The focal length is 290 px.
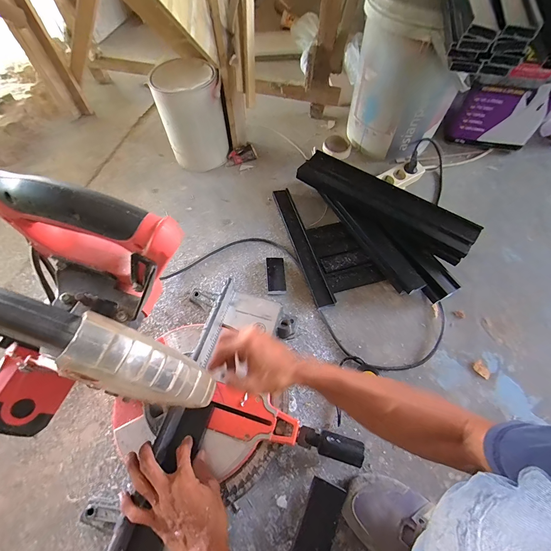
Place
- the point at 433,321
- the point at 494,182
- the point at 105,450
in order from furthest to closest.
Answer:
the point at 494,182, the point at 433,321, the point at 105,450

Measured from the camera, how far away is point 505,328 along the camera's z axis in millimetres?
635

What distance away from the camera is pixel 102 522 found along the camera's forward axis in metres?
0.47

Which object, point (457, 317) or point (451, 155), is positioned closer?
point (457, 317)

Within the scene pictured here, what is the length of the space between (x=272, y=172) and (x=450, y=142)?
58.6cm

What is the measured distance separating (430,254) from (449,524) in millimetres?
586

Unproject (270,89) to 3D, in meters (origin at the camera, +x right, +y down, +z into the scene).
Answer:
(-0.017, -0.604, 0.934)

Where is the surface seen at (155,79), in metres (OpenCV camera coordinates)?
(-0.301, -0.491, 0.723)

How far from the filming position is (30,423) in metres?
0.38

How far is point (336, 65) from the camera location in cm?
85.8

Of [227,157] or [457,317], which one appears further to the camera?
[227,157]

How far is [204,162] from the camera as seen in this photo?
0.84 metres

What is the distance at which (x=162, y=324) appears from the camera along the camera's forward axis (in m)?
0.65

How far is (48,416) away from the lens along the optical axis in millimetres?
399

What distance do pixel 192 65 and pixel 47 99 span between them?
58.2cm

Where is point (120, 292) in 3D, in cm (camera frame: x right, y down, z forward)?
(-16.9, 1.9, 31.5)

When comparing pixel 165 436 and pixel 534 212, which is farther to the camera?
pixel 534 212

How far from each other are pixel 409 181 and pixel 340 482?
0.76 metres

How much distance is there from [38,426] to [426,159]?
1104 millimetres

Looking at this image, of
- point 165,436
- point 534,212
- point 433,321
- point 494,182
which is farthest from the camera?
point 494,182

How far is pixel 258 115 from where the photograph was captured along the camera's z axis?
955mm

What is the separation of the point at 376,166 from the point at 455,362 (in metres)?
0.60

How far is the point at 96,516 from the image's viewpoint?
1.539ft
